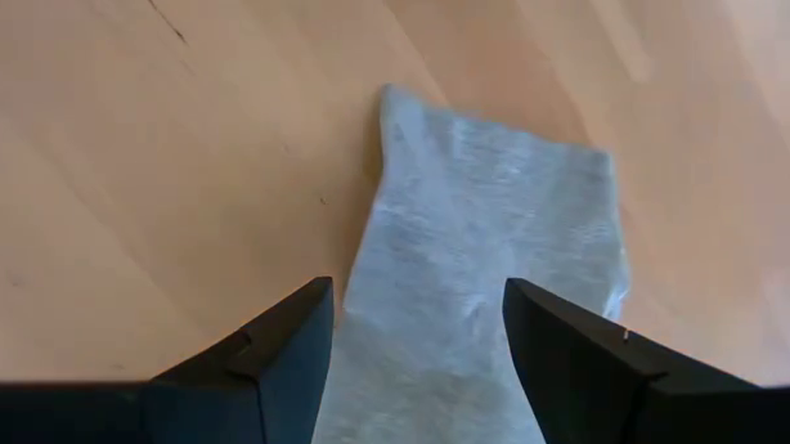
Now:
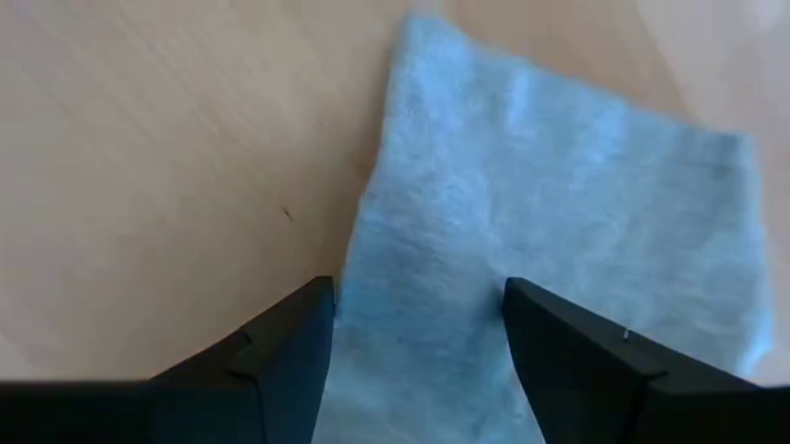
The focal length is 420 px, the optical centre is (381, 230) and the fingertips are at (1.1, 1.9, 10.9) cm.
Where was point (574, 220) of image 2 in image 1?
[500, 213]
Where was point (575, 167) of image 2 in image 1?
[499, 179]
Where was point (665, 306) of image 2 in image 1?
[559, 267]
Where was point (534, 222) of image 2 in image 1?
[478, 214]
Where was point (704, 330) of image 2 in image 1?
[585, 280]
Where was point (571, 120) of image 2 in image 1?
[494, 147]
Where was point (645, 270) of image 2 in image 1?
[545, 244]
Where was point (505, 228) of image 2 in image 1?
[463, 217]
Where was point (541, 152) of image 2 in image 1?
[477, 170]
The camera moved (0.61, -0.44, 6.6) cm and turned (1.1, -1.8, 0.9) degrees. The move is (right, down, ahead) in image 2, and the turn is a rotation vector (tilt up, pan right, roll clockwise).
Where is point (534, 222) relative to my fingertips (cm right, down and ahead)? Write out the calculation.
In image 1: (478, 214)
Lens distortion: small
Without the rotation = (478, 214) rotated by (-1.1, 1.8, -0.9) degrees = (492, 220)
Parallax in x = 492 - 534 = -42 px
Pixels from centre = 492 - 381 = 111 px
Depth = (focal length * move right - pixels from centre * move ahead) / parallax = (420 * 0.61 - 111 * 6.6) / (-42) = (256.2 - 732.6) / (-42) = -476.4 / (-42) = 11.3 cm
Right of the camera = (x - centre x) * depth / focal length = (534 - 381) * 11.3 / 420 = 4.1 cm
Down from the camera = (y - centre y) * depth / focal length = (222 - 230) * 11.3 / 420 = -0.2 cm
Offset = (right, down, depth) - fingertips = (4.1, -0.2, 11.3) - (1.1, 1.9, 10.9) = (3.0, -2.1, 0.4) cm
Would the fingertips close on that exact spot? maybe
